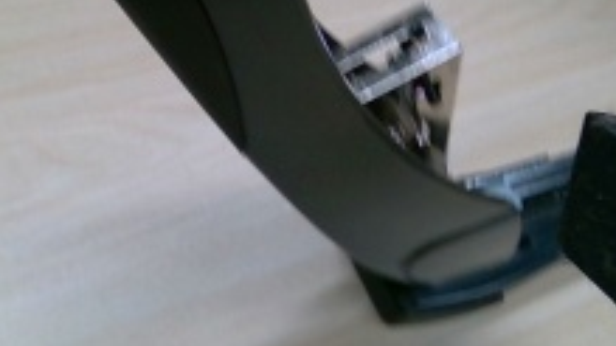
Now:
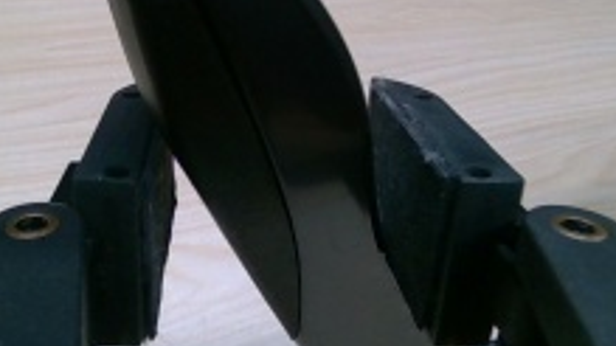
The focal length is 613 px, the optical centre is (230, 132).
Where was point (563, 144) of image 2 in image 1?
out of view
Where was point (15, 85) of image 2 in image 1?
out of view
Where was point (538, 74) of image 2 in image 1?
out of view
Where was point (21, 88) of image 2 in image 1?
out of view
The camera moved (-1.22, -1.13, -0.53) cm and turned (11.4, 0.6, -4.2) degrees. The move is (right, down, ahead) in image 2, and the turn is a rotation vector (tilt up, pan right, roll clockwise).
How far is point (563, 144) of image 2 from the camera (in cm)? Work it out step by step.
Match in image 1: out of view, so can't triangulate
Depth by eye ≈ 39.7 cm
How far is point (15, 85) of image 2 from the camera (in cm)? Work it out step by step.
Match in image 1: out of view, so can't triangulate
Depth by eye ≈ 35.6 cm
